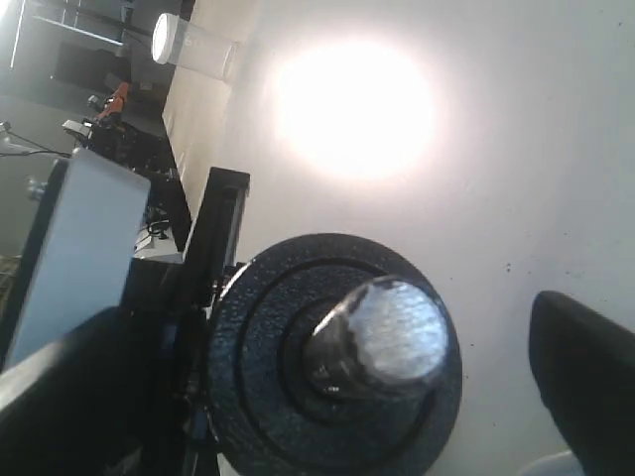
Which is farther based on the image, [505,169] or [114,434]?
[505,169]

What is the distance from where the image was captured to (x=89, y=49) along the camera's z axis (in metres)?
3.441

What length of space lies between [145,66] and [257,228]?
289.6 centimetres

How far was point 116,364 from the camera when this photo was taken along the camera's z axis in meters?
0.093

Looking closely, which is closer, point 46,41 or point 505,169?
point 505,169

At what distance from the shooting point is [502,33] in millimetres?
274

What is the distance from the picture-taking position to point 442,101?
12.18 inches

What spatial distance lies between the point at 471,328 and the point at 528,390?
15.3 centimetres

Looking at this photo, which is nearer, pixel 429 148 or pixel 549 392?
pixel 549 392

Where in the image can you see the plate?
(332, 367)

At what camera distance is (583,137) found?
0.690 ft

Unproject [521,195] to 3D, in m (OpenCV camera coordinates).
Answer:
(0.097, -0.011, 0.233)

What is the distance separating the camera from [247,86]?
2.666 ft

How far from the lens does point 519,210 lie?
0.760 feet

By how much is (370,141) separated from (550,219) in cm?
18.7

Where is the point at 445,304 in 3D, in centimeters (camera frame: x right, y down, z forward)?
(6.8, 4.5, 26.0)

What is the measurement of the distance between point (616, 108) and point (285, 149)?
398 millimetres

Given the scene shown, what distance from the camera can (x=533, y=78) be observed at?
9.62 inches
